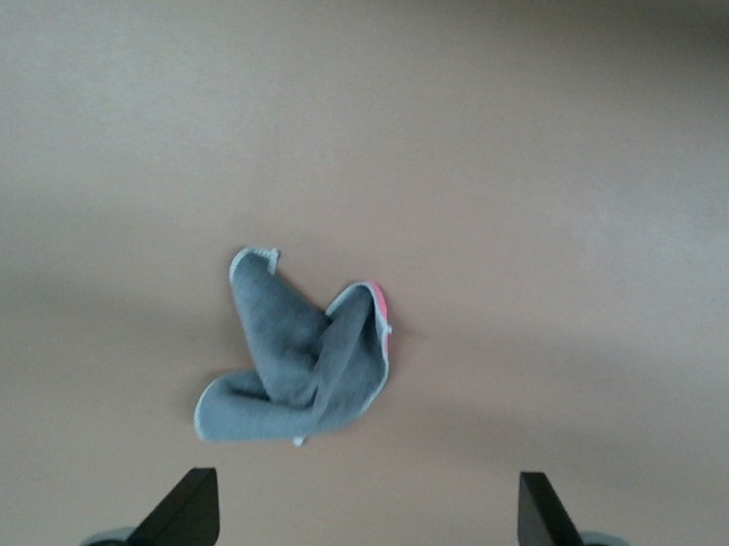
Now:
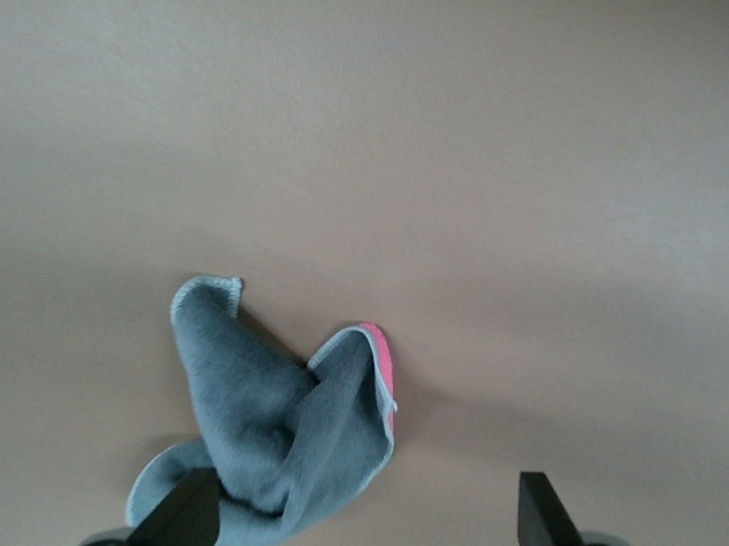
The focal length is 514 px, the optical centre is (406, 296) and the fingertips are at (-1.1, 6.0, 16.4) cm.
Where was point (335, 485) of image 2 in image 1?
[345, 401]
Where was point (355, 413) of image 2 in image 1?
[359, 346]
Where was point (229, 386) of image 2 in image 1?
[273, 320]
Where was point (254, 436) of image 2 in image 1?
[291, 354]
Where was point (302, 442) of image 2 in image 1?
[325, 356]
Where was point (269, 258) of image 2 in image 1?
[299, 235]
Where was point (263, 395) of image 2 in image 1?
[297, 329]
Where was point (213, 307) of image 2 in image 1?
[261, 267]
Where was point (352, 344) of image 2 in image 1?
[358, 295]
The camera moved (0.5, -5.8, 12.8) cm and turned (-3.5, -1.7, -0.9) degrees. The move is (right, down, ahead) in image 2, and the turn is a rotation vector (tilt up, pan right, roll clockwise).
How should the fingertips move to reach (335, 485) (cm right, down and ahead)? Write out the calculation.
In image 1: (345, 401)
Lens distortion: small
Corrected for the turn = (345, 401) rotated by (3.5, 1.7, 0.9) degrees = (360, 368)
Shift in y = 368 - 485 = -117 px
Pixels from centre = 368 - 296 = 72 px
Depth = (focal length * move down - pixels from centre * move ahead) / shift = (514 * (-5.8) - 72 * 12.8) / (-117) = (-2981.2 - 921.6) / (-117) = -3902.8 / (-117) = 33.4 cm
Right of the camera = (x - centre x) * depth / focal length = (335 - 406) * 33.4 / 514 = -4.6 cm
Down from the camera = (y - centre y) * depth / focal length = (485 - 296) * 33.4 / 514 = 12.3 cm
Offset = (right, down, depth) - fingertips = (-4.6, 12.3, 33.4) - (-1.1, 6.0, 16.4) = (-3.5, 6.3, 17.0) cm
If I closed now, would that point be between the fingertips? no
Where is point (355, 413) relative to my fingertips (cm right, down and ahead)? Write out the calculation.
In image 1: (359, 346)
Lens distortion: small
Corrected for the turn = (359, 346) rotated by (3.5, 1.7, 0.9) degrees = (374, 314)
Shift in y = 314 - 413 = -99 px
Pixels from centre = 314 - 296 = 18 px
Depth = (focal length * move down - pixels from centre * move ahead) / shift = (514 * (-5.8) - 18 * 12.8) / (-99) = (-2981.2 - 230.4) / (-99) = -3211.6 / (-99) = 32.4 cm
Right of the camera = (x - centre x) * depth / focal length = (355 - 406) * 32.4 / 514 = -3.2 cm
Down from the camera = (y - centre y) * depth / focal length = (413 - 296) * 32.4 / 514 = 7.4 cm
Offset = (right, down, depth) - fingertips = (-3.2, 7.4, 32.4) - (-1.1, 6.0, 16.4) = (-2.1, 1.4, 16.0) cm
If I closed now, would that point be between the fingertips? no
